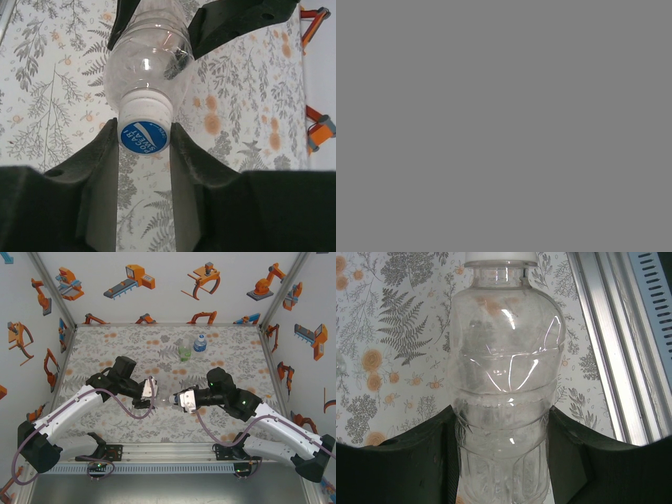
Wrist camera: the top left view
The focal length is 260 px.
The gripper tips — how far from the white cap seen at [143, 114]? I need it in inches. Just the number. 0.9
